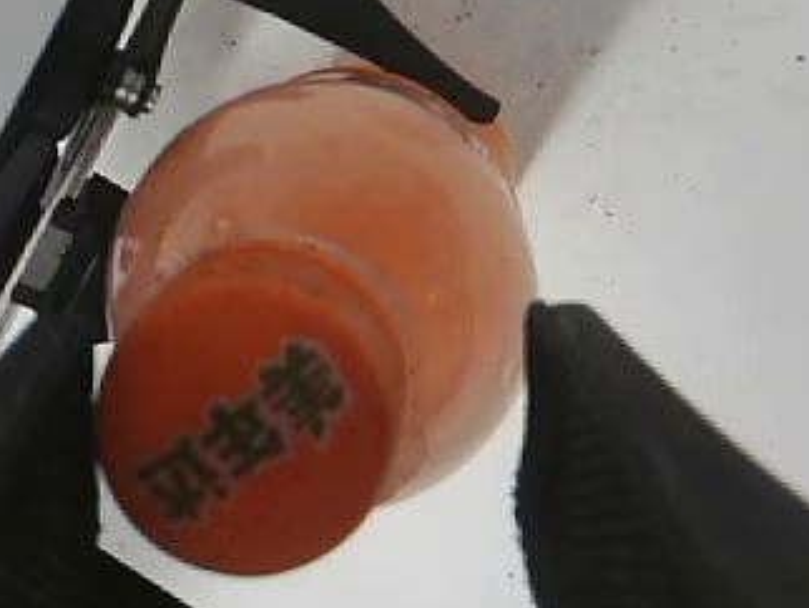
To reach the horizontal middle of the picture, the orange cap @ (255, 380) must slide right.
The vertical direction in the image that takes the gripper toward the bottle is up.
